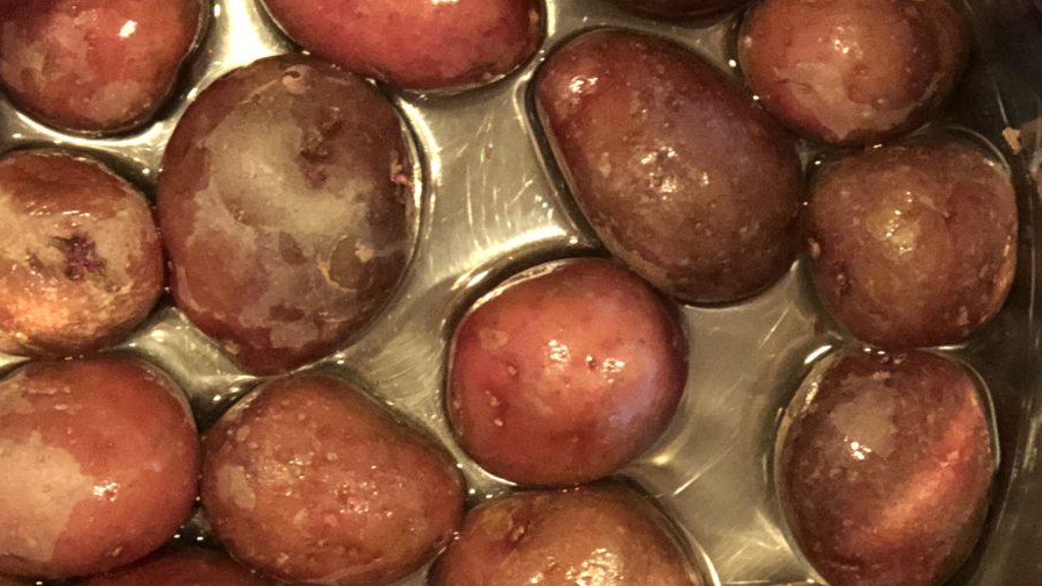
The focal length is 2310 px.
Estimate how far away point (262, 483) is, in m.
0.346
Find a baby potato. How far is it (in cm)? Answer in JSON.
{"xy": [286, 209], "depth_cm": 33.8}
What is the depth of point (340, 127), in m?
0.343
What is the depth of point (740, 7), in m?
0.361
